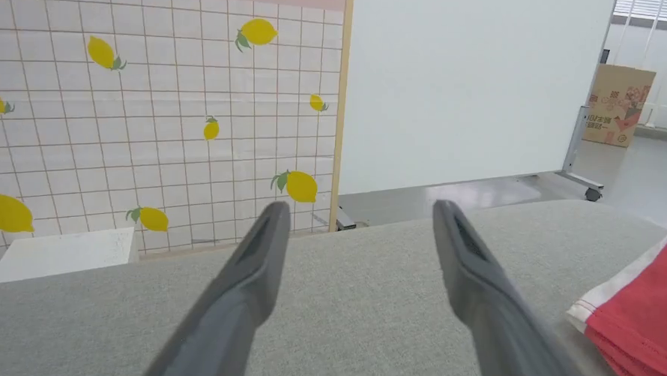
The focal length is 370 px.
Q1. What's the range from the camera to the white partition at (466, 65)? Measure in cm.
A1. 115.2

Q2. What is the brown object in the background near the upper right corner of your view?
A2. It is a cardboard box with printing on its sides.

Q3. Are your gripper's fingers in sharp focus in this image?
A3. No, the dark gripper fingers look blurry, while the background is clearer.

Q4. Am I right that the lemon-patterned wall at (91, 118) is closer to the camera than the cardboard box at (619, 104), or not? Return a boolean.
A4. True

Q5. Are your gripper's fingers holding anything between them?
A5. No, nothing.

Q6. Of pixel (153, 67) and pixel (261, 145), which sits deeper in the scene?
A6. pixel (261, 145)

